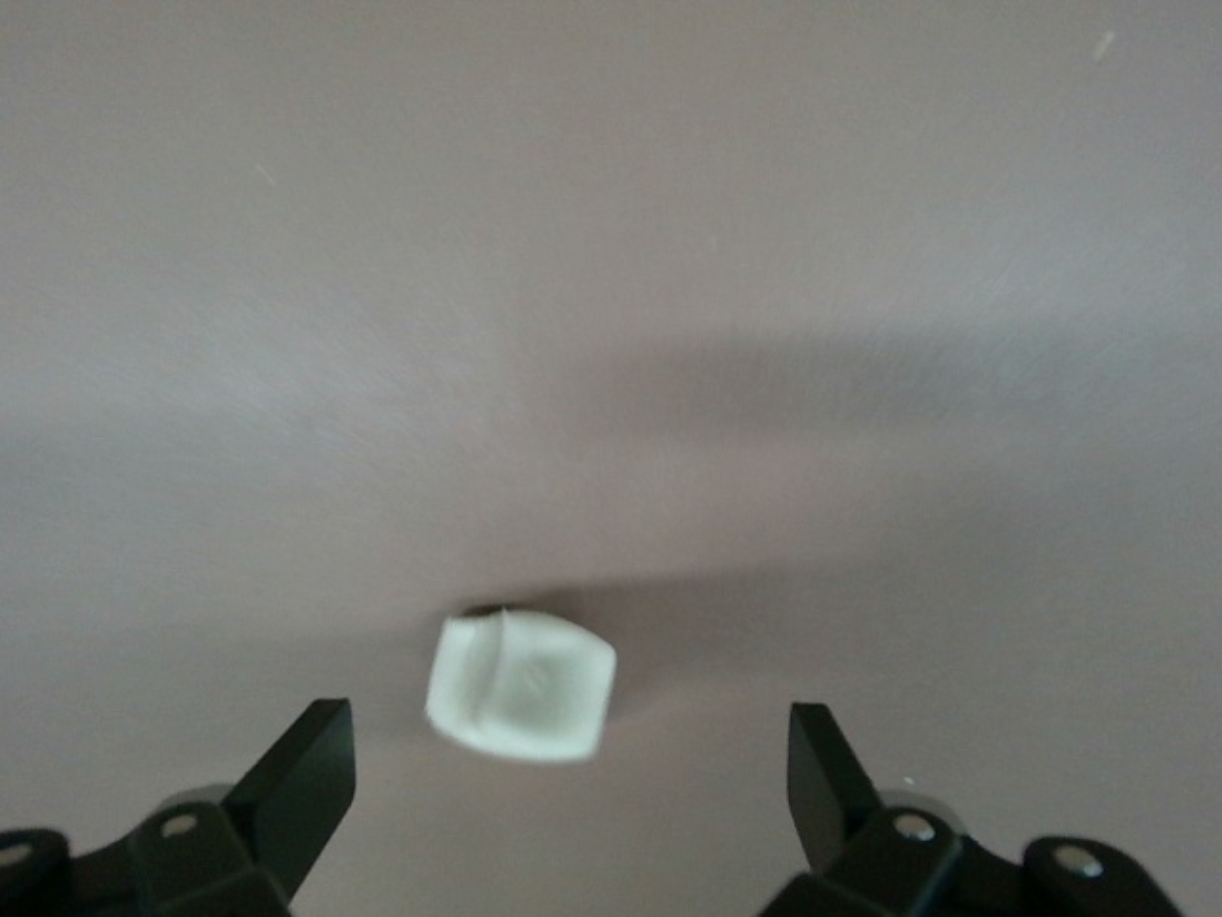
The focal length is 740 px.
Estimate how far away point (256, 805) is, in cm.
11.4
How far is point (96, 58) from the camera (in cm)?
21.2
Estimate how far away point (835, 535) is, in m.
0.24
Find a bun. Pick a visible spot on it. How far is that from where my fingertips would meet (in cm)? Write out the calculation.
Where the fingertips would meet: at (570, 746), depth ≈ 16.4 cm
Bun: at (520, 684), depth ≈ 23.9 cm
Forward = object depth − fingertip depth = 23.9 − 16.4 = 7.5 cm
Right of the fingertips ≈ -2.1 cm
Down from the fingertips ≈ 0.8 cm
Total distance = √(forward² + right² + down²) = √(7.5² + (-2.1)² + 0.8²) = 7.8 cm
